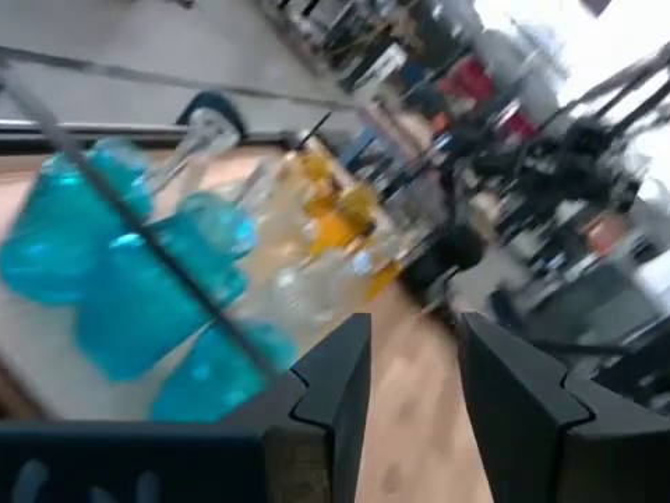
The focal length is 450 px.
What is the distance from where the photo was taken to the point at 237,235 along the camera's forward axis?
276 millimetres

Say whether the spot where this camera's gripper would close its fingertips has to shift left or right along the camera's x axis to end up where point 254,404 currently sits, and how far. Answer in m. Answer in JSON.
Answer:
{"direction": "left", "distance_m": 0.032}

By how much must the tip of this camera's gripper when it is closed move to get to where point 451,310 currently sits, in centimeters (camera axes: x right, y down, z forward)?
(20.1, 9.3, 73.3)

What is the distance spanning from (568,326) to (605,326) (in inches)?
7.60

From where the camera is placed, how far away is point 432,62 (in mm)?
4646

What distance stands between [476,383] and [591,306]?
9.105 feet

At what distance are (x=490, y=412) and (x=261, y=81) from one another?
408.4 centimetres

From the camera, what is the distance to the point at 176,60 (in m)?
2.969

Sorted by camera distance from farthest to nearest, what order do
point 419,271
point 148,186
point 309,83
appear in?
point 309,83, point 419,271, point 148,186

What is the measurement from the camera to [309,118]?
4069 mm

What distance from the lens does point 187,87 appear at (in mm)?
2871

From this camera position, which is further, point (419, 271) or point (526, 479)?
point (419, 271)

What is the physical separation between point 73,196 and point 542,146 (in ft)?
1.885

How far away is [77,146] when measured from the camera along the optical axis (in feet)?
0.719

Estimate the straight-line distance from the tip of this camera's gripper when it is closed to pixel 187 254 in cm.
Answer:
18.4

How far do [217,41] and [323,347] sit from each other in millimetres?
4123

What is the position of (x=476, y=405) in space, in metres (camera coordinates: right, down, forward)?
(0.029, 0.031, 0.088)

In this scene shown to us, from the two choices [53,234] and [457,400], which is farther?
[457,400]

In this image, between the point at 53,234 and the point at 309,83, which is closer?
the point at 53,234

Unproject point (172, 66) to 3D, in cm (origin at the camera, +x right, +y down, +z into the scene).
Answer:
(-99.1, -113.9, 288.8)

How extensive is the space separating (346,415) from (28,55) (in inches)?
97.18

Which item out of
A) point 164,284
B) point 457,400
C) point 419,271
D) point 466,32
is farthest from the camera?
point 466,32

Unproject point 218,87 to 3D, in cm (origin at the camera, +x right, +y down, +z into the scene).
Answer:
(-78.1, -111.4, 316.0)

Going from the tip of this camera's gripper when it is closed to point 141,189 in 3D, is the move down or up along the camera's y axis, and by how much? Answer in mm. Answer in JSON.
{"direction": "up", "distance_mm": 57}

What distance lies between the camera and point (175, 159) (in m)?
0.345

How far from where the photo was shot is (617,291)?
7.822ft

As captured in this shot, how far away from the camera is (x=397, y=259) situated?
0.534 metres
